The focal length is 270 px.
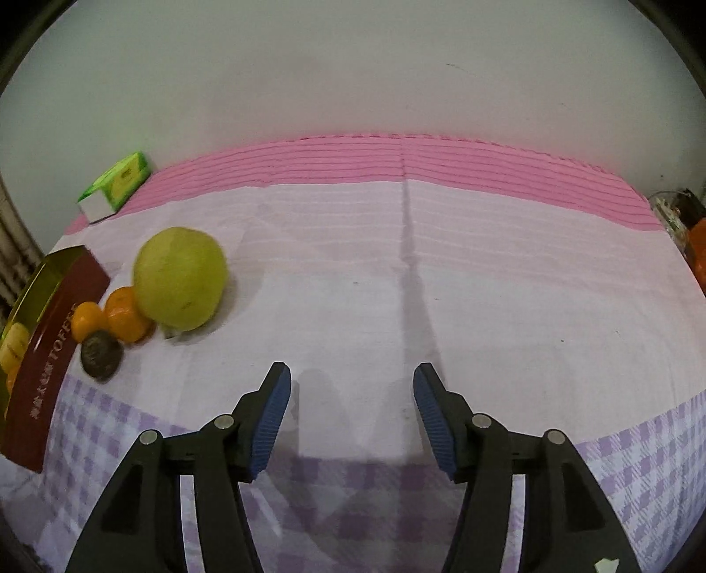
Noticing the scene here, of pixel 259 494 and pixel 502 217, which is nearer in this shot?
pixel 259 494

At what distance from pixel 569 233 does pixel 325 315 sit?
0.245 meters

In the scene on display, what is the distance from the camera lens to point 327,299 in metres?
0.166

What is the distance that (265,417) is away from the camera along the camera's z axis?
0.082m

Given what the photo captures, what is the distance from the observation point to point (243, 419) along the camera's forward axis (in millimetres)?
77

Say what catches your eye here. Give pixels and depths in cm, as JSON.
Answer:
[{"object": "yellow-green fruit", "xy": [181, 277], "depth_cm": 12.8}]

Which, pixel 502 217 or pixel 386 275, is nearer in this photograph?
pixel 386 275

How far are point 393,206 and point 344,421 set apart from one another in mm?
178

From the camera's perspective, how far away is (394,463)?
105 millimetres

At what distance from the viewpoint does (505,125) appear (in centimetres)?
29.8

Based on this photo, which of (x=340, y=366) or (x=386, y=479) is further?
(x=340, y=366)

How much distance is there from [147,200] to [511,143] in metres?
0.567

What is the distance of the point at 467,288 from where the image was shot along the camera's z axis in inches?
6.44

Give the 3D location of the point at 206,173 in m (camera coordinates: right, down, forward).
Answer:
(-0.209, -0.182, 0.323)

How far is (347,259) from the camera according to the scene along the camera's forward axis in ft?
0.615

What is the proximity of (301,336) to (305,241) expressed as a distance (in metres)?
0.083

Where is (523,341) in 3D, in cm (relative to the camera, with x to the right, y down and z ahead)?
(10.2, 2.6, 13.6)

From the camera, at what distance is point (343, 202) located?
23.4 cm
